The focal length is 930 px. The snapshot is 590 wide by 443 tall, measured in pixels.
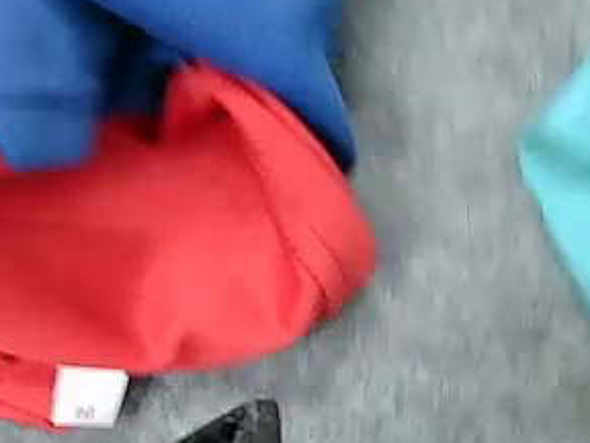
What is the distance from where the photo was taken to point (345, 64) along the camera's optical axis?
0.249 metres

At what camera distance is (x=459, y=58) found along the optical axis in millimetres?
251

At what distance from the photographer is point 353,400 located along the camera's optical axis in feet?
0.781

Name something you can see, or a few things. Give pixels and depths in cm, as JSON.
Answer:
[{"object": "red shirt", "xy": [97, 257], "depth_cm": 21.7}]

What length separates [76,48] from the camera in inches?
6.86

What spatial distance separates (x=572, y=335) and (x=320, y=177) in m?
0.092

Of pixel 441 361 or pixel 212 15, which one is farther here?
pixel 441 361

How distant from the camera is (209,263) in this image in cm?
21.6

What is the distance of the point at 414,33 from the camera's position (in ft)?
0.824

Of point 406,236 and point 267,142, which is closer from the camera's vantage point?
point 267,142

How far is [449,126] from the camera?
0.814 feet

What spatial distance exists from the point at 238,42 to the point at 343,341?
9.1cm

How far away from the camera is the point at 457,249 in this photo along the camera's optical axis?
9.61 inches

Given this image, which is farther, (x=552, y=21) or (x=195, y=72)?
(x=552, y=21)

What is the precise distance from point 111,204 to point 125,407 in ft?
0.180

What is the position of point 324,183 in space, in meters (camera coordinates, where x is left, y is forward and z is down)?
(-0.006, 0.194, -0.008)

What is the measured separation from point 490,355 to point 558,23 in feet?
0.298

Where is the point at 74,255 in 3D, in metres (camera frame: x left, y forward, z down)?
(0.051, 0.215, 0.008)
